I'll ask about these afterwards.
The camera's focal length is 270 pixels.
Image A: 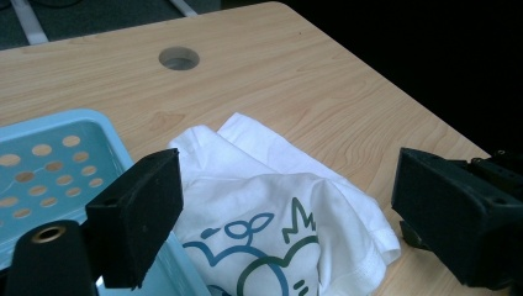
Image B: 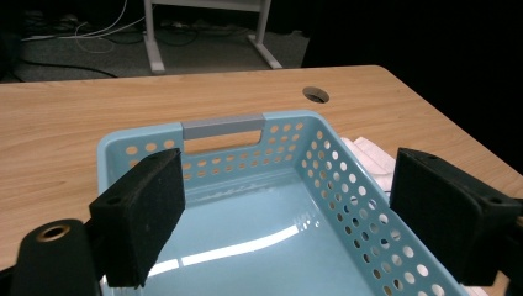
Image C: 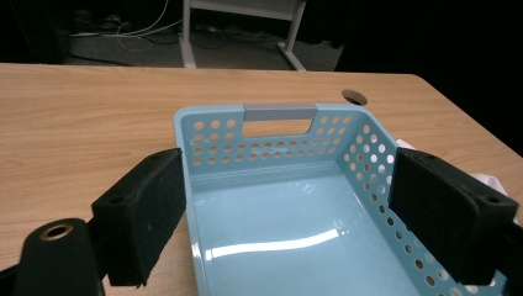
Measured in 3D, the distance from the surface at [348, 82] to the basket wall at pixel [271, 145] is 12.1 inches.
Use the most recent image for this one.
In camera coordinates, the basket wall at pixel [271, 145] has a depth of 11.5 inches.
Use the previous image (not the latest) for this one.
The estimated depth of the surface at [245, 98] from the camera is 16.6 inches.
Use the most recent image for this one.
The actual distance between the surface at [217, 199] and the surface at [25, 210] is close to 6.4 inches.
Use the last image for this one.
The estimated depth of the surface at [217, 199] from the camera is 10.8 inches.
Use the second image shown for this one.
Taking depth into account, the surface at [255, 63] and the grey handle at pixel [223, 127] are 63.3 inches apart.
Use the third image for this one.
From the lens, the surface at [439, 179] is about 3.0 inches away.
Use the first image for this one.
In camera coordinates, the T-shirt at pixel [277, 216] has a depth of 6.1 inches.
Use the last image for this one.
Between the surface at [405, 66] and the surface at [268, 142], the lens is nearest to the surface at [268, 142].
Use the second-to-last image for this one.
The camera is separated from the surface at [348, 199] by 10.2 inches.
